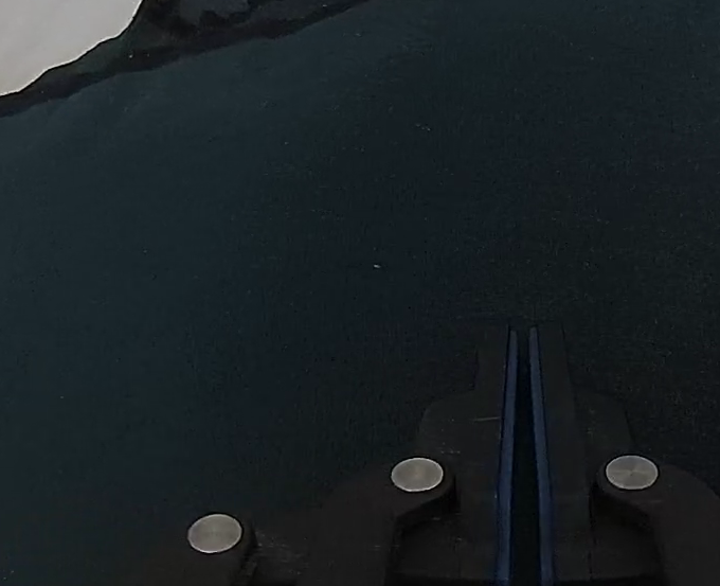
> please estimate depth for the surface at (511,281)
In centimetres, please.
The depth is 14.2 cm.
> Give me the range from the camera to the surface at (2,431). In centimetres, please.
The camera is 21.0 cm from the surface at (2,431).
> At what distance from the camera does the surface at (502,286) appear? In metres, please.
0.142 m or so.
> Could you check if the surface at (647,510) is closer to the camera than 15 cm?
Yes.
